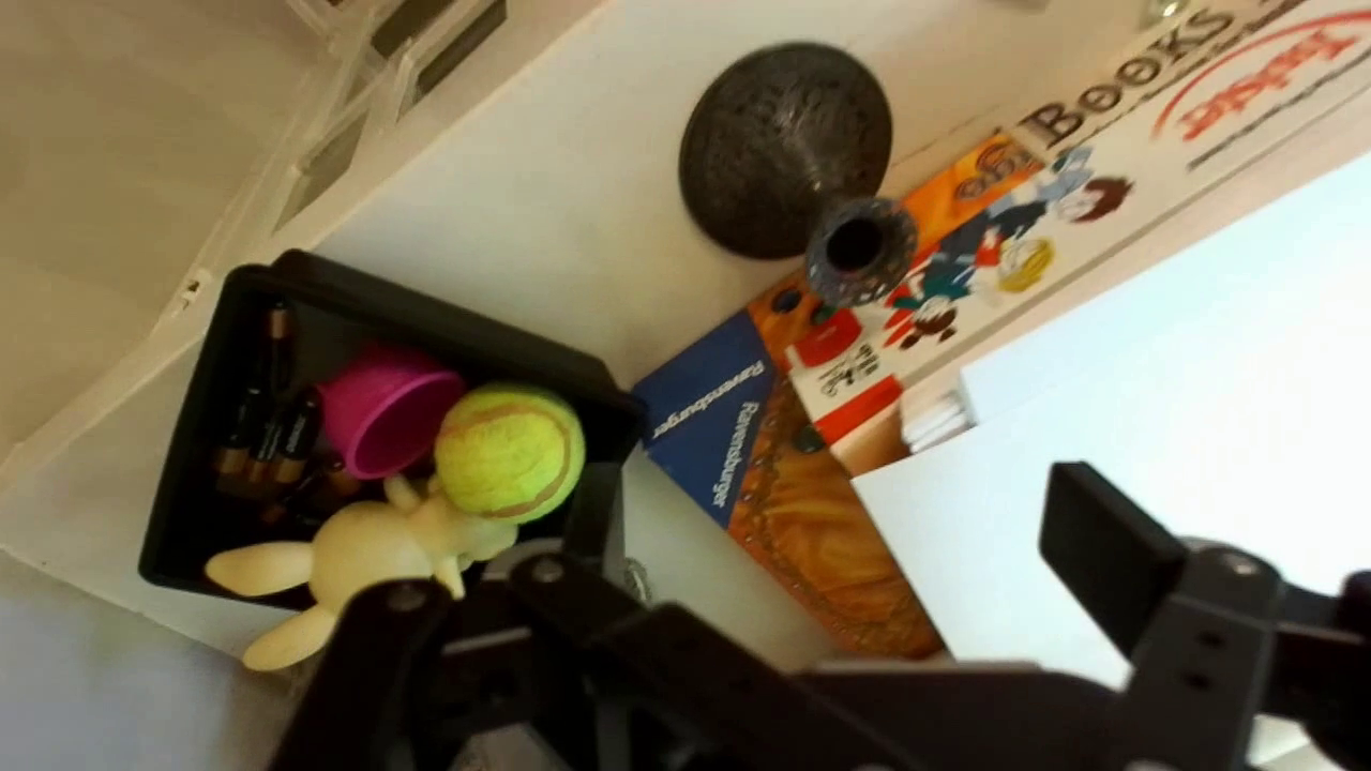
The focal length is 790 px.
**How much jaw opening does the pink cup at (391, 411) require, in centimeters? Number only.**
5.5

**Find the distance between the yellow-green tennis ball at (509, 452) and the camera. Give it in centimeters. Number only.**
31.8

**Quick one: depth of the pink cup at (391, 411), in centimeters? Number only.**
33.4

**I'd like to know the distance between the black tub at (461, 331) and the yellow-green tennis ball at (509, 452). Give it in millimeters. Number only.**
52

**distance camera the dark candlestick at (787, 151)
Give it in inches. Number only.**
12.5

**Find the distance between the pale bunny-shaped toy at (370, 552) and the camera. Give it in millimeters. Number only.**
358

